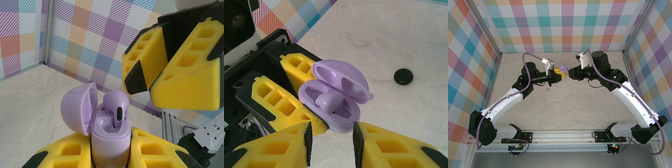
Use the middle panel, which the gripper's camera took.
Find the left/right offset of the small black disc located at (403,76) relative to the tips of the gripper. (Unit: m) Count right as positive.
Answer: +0.199
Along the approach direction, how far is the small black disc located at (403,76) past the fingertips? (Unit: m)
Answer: 0.320
